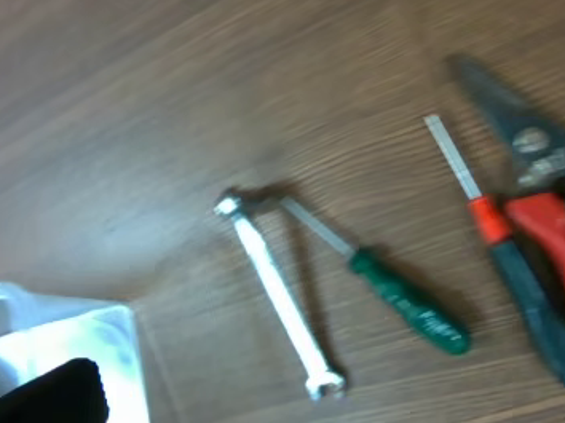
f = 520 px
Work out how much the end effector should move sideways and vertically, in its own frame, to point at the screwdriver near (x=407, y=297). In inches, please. Right: 1.0 inches, down: 3.2 inches
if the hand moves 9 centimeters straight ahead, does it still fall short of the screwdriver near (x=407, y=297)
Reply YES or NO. YES
